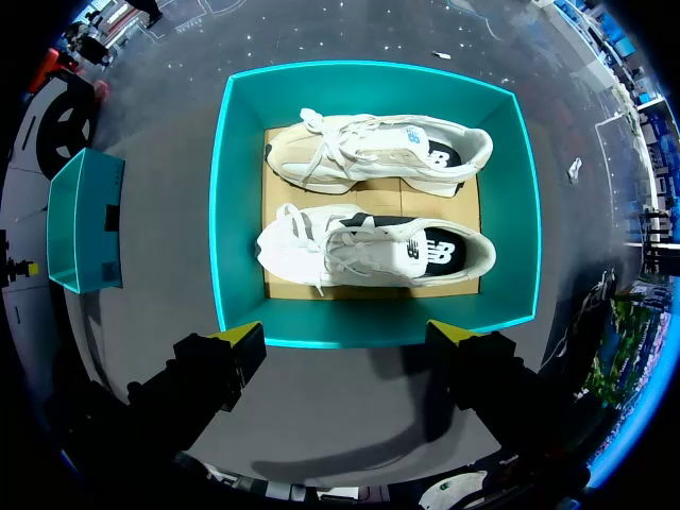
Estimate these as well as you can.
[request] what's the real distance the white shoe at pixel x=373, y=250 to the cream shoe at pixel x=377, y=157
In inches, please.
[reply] Approx. 3.9 in.
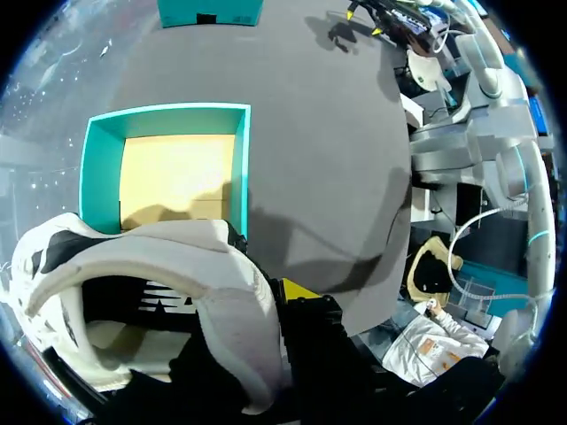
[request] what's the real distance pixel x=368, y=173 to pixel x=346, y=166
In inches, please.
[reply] Approx. 3.2 in.
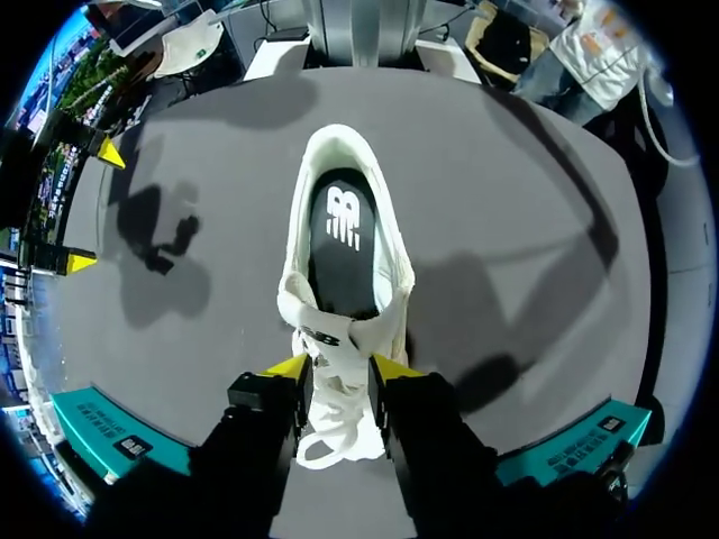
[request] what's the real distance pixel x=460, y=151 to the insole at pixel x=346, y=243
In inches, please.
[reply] Approx. 8.2 in.
